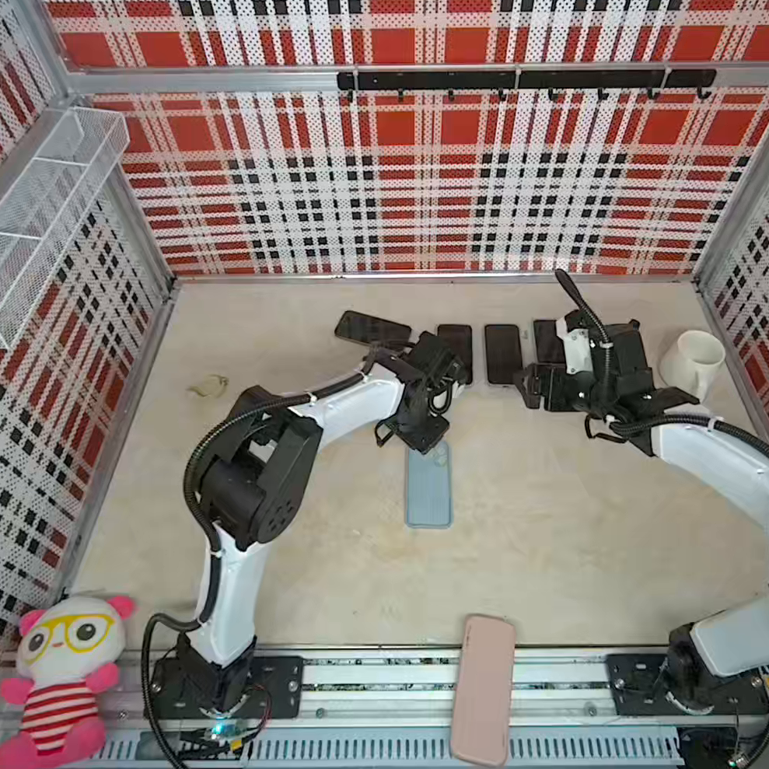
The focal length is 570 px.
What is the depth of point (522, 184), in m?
1.12
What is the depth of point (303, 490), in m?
0.56
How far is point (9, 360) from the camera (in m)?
0.80
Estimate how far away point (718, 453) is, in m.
0.55
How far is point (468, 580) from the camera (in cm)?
84.6
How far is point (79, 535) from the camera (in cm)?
93.0
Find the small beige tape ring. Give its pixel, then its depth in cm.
(214, 384), 104.5 cm
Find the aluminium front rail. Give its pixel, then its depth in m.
(361, 704), 0.740 m
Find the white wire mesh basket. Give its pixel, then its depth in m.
(9, 263), 0.728 m
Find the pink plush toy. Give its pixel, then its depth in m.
(71, 647), 0.717 m
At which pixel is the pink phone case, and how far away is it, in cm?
(487, 657), 75.9 cm
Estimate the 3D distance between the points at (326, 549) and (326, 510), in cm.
6.2
